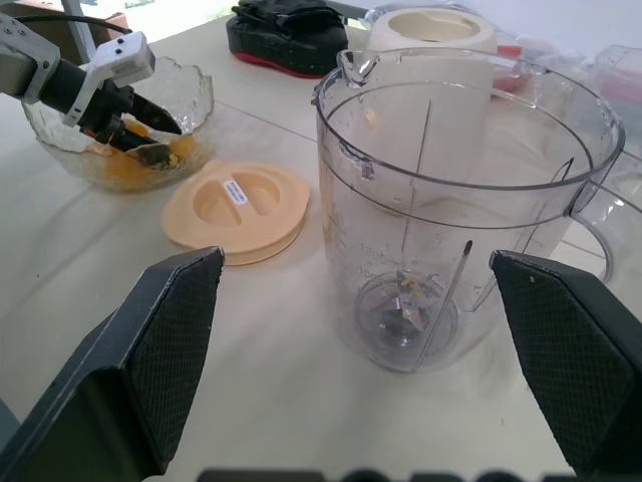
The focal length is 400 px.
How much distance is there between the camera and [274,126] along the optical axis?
1.611 feet

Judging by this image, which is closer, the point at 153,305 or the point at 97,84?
the point at 153,305

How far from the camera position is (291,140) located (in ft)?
1.529

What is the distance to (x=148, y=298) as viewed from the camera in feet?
0.218

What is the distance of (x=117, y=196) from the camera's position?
39.1 cm

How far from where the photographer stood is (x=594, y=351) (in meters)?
0.063

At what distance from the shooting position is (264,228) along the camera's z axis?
345mm

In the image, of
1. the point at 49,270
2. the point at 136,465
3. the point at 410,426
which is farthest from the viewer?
the point at 49,270

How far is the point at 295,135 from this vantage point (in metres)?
0.474

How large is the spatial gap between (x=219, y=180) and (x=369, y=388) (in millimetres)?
242

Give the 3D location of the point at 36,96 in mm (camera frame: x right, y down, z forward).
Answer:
(-235, -120, 318)

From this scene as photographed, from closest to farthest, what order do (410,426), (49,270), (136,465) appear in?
(136,465) < (410,426) < (49,270)

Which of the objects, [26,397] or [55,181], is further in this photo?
[55,181]

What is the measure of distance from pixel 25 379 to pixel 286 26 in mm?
529

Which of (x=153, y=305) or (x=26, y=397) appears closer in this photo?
(x=153, y=305)

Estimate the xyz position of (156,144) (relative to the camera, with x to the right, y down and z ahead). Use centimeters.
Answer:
(-15.8, -9.5, 38.0)

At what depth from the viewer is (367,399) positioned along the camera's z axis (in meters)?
0.248

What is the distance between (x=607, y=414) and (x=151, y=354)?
73 millimetres

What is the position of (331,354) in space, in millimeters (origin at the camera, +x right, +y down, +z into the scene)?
(10, 80, 271)

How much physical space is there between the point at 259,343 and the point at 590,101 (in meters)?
0.234

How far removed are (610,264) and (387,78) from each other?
0.146 m

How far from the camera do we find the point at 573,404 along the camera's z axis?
0.068m

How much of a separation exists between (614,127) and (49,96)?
15.44 inches
